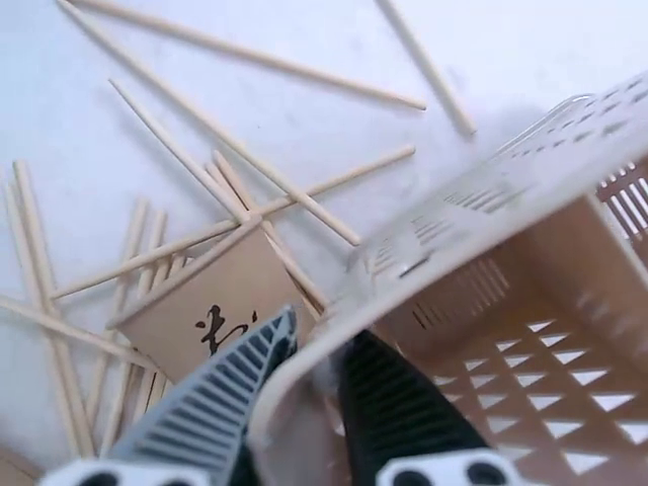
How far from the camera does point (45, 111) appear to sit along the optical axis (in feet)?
0.750

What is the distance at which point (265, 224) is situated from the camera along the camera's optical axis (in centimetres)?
22.4

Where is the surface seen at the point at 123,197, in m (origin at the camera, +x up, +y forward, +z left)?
(0.023, 0.228, 0.100)

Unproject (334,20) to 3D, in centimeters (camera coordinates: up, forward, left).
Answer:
(10.9, 22.4, -0.5)

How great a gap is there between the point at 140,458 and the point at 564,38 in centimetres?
24.7

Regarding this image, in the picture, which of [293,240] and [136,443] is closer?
[136,443]

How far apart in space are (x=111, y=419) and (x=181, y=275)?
122 mm

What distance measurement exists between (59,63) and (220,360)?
0.202 meters

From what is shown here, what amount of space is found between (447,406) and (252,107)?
0.178 meters

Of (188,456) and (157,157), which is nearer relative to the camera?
(188,456)

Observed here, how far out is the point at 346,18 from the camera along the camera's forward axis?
0.735 feet

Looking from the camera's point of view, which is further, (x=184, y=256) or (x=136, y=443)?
(x=184, y=256)

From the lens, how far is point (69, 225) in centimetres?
22.9

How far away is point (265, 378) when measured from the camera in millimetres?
102

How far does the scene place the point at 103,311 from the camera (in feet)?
0.755

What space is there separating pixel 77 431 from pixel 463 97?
0.823ft

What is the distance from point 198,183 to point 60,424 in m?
0.141

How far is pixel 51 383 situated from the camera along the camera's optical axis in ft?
0.759

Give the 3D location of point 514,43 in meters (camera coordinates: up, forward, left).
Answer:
(0.098, 0.223, -0.092)

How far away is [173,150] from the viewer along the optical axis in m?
0.227

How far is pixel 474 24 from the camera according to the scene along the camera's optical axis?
0.223m
